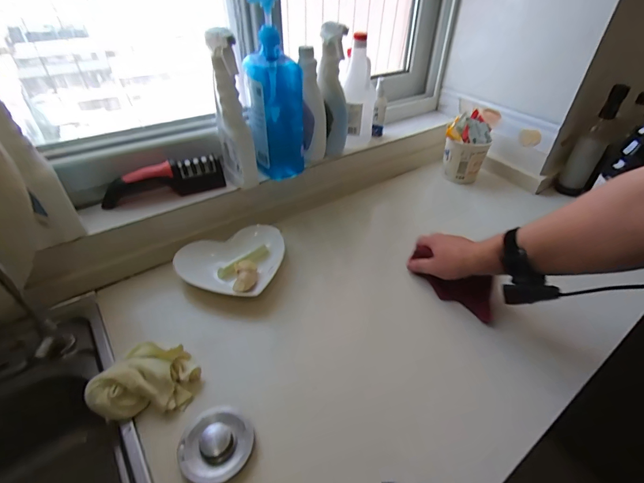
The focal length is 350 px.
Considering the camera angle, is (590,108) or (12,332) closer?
(12,332)

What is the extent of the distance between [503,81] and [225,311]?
87.1 centimetres

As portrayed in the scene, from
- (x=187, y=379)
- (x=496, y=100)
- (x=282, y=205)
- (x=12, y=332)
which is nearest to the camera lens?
(x=187, y=379)

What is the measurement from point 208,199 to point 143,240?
133mm

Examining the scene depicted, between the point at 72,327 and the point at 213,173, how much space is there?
0.341 m

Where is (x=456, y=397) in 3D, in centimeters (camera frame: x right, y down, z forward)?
(18.5, 21.5, 46.3)

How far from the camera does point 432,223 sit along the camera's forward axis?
92.9cm

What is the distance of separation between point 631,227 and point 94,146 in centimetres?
78.6

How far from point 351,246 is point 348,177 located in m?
0.199

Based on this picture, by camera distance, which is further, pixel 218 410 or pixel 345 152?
pixel 345 152

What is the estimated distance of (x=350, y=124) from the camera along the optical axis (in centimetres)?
78.7

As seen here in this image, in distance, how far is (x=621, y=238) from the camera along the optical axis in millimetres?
378

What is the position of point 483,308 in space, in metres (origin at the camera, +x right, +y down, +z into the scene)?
(0.265, 0.110, 0.556)

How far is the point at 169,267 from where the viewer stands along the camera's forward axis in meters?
0.659

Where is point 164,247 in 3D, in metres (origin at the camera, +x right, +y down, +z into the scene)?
(-0.283, 0.012, 0.644)

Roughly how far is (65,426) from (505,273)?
736 millimetres

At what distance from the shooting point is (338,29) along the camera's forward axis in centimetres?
65.0

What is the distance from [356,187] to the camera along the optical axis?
86.0 cm

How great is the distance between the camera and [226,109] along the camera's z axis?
617 millimetres

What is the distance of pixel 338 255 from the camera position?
3.046 ft

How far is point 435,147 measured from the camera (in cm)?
97.2

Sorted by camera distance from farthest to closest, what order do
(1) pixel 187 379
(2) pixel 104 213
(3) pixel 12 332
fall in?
(2) pixel 104 213, (3) pixel 12 332, (1) pixel 187 379

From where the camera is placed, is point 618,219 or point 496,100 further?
point 496,100
